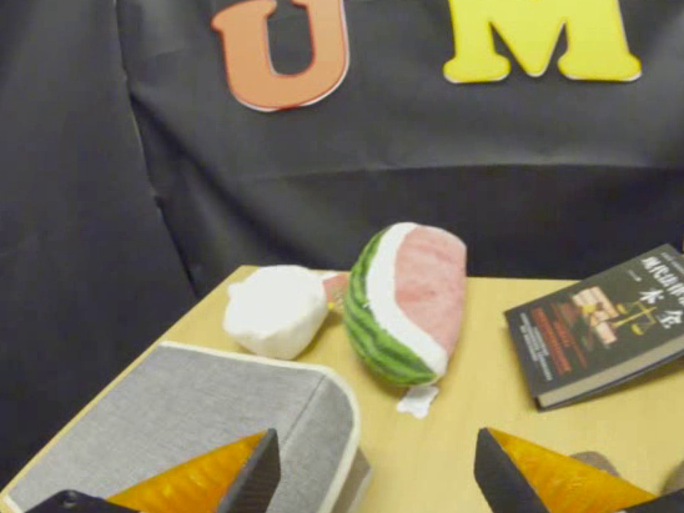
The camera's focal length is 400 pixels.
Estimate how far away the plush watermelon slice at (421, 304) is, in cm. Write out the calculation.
True size ≈ 14.4 cm
Edges: (344, 299), (464, 308)
Size in the image = √((464 - 344)² + (308 - 299)²) = 120 px
Distance = focal length · true size / size in the image = 400 · 14.4 / 120 = 48.0 cm
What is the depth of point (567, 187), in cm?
67.6
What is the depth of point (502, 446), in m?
0.125
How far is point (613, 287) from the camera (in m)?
0.464
